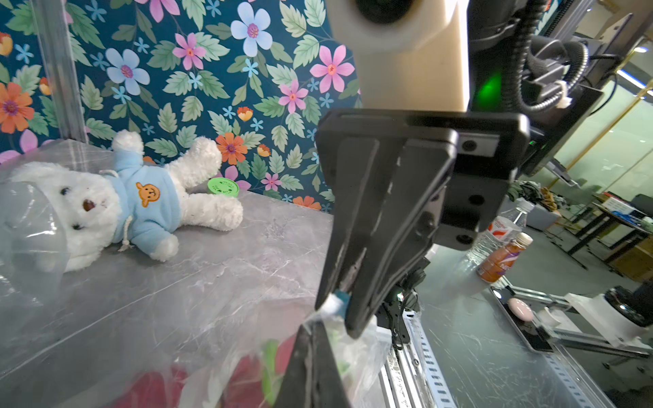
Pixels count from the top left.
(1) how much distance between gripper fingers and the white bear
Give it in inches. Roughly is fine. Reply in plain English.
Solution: The white bear is located 16in from the end effector's fingertips.
